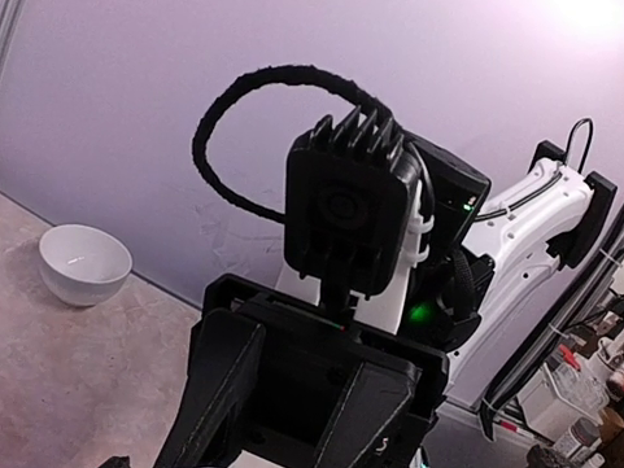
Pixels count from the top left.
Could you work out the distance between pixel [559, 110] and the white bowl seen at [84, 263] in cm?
About 67.4 cm.
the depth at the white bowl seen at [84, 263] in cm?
About 53.7 cm.
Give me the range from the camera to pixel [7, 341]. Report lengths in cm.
About 40.3 cm.
